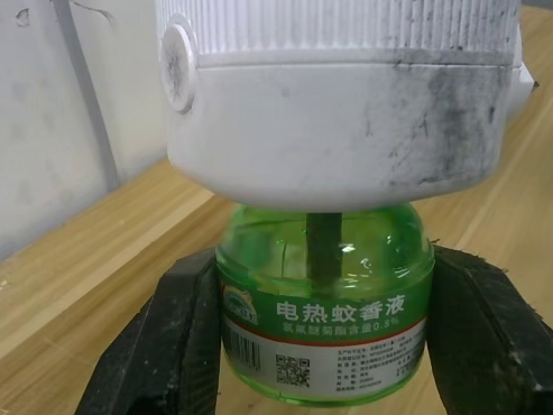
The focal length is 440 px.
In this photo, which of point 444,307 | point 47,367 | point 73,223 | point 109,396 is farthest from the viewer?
point 73,223

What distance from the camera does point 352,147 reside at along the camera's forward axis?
0.181 feet

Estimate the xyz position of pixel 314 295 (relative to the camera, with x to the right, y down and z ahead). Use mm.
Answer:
(6, 14, 69)

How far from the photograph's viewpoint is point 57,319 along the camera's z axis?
0.25 meters

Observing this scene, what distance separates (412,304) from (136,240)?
246 mm

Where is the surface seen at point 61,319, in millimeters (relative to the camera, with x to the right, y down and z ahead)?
(-121, 62, 247)

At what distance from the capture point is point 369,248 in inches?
2.80

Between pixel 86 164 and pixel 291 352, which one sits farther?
pixel 86 164

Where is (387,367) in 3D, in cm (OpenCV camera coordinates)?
(1.9, 2.8, 7.6)

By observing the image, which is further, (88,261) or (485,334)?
(88,261)

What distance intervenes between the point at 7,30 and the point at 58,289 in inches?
5.68

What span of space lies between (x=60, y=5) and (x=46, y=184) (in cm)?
10.7

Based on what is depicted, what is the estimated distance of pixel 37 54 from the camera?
25.1cm

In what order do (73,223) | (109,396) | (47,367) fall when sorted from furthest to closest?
(73,223)
(47,367)
(109,396)

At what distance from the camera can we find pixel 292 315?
71mm

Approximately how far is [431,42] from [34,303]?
268 mm

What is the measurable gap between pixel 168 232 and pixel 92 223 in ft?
0.18

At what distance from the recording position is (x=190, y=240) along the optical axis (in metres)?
0.29

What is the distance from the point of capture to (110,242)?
0.954 ft

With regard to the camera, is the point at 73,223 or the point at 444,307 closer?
the point at 444,307

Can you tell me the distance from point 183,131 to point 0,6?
0.23 m

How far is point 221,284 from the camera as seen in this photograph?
8.2 centimetres

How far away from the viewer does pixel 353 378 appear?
7.4cm
